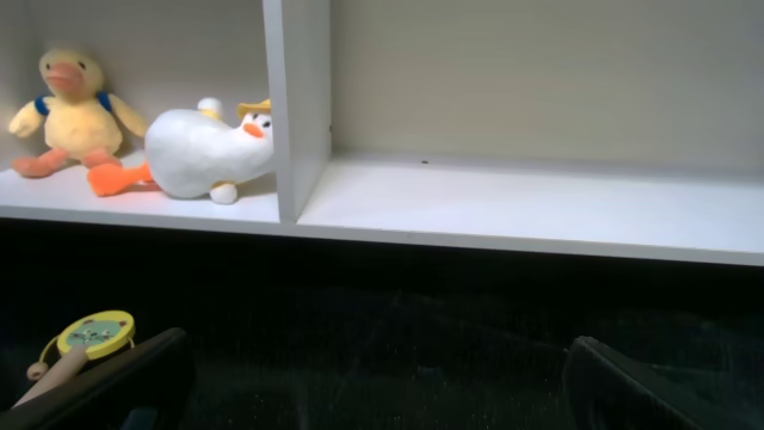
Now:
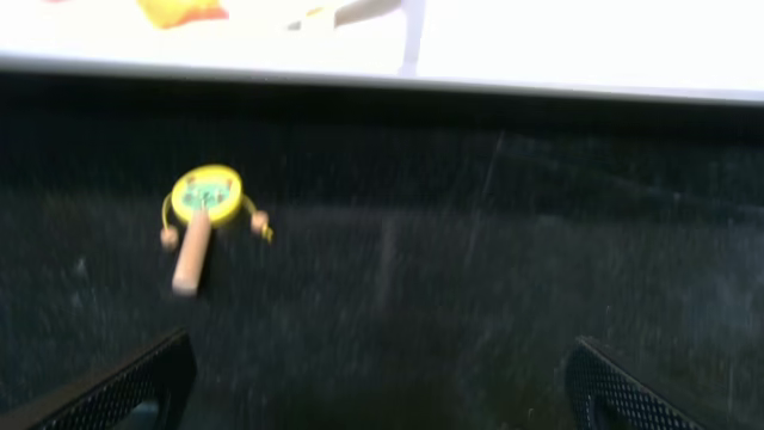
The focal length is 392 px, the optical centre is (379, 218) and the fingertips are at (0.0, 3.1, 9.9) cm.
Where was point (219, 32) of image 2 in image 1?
[143, 200]
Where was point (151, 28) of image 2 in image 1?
[93, 196]
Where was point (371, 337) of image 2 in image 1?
out of view
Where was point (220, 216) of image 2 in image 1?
[95, 354]
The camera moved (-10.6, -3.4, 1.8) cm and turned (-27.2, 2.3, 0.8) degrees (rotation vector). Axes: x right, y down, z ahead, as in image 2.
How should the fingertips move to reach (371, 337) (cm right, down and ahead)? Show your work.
Match in image 1: out of view, so can't triangulate
Estimated depth ~ 24.1 cm
Right of the camera = (x - centre x) * depth / focal length = (371 - 379) * 24.1 / 392 = -0.5 cm
Down from the camera = (y - centre y) * depth / focal length = (337 - 218) * 24.1 / 392 = 7.3 cm
Offset = (right, down, depth) - fingertips = (-0.5, 7.3, 24.1) - (0.0, 3.1, 9.9) = (-0.5, 4.2, 14.2) cm
Would the fingertips close on that exact spot? no
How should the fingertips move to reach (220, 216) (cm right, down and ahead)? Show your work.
Match in image 1: (95, 354)
Lens distortion: small
With the camera's turn undone = (95, 354) rotated by (27.2, -2.3, -0.8) degrees = (86, 167)
Shift in x = 86 - 220 = -134 px
Pixels from centre = 86 - 379 = -293 px
Depth = (focal length * move right - pixels from centre * move ahead) / shift = (392 * (-10.6) - (-293) * 1.8) / (-134) = (-4155.2 - (-527.4)) / (-134) = -3627.8 / (-134) = 27.1 cm
Right of the camera = (x - centre x) * depth / focal length = (220 - 379) * 27.1 / 392 = -11.0 cm
Down from the camera = (y - centre y) * depth / focal length = (216 - 218) * 27.1 / 392 = -0.1 cm
Offset = (right, down, depth) - fingertips = (-11.0, -0.1, 27.1) - (0.0, 3.1, 9.9) = (-11.0, -3.2, 17.2) cm
Would the fingertips close on that exact spot? no
